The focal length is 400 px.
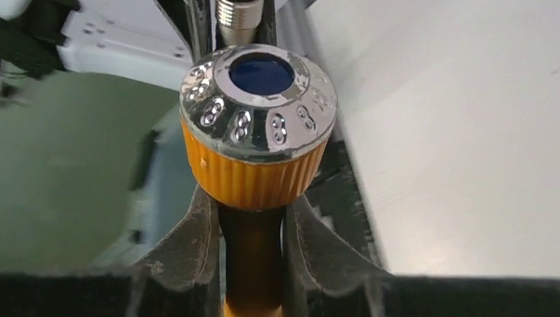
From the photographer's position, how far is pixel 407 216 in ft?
1.35

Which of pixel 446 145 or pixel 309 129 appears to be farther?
pixel 446 145

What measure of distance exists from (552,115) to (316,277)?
1.196 ft

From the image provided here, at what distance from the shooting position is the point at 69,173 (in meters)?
1.43

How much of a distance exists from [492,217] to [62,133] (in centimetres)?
133.3

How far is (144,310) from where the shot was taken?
3.6 centimetres

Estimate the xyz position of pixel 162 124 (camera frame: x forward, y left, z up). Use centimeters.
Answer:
(98.5, 29.5, 8.6)

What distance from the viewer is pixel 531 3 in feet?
1.31

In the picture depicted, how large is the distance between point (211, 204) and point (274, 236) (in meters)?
0.02

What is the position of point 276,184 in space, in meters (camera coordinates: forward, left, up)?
(0.093, 0.001, -0.006)

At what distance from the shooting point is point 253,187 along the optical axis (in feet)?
0.30

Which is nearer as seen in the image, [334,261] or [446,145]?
[334,261]

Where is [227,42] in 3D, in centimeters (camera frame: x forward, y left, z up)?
(16.7, 2.2, 4.9)

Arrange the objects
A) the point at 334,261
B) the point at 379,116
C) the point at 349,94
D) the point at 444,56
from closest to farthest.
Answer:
the point at 334,261, the point at 444,56, the point at 379,116, the point at 349,94

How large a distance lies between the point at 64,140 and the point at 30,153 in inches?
5.56

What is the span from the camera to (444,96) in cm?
43.3

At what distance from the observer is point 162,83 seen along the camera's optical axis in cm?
46.4

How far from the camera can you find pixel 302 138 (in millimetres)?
88

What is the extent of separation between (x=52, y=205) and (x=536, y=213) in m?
1.63

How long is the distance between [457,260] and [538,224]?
7.1cm

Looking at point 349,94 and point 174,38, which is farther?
point 349,94

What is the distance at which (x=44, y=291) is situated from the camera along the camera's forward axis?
0.108 ft

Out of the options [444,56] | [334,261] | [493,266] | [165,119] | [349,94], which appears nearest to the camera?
[334,261]
